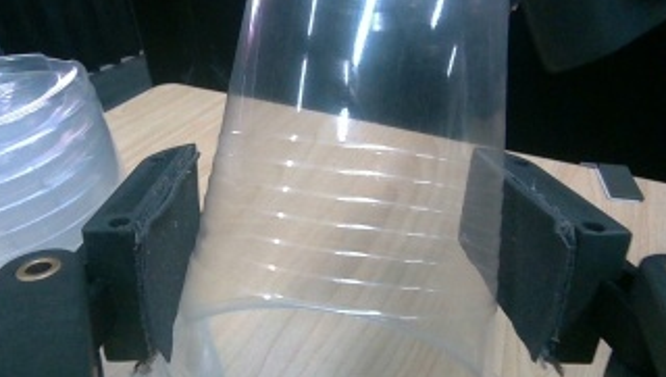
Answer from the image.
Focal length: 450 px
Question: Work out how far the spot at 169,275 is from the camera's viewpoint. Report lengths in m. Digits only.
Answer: 0.080

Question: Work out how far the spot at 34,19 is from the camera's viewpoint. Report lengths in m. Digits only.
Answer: 1.851

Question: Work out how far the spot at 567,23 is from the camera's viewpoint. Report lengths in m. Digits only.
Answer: 0.090

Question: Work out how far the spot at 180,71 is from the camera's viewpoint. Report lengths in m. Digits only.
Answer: 1.494

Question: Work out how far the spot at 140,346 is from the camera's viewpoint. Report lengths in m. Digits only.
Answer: 0.072

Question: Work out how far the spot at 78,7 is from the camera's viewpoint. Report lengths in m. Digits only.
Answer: 2.001

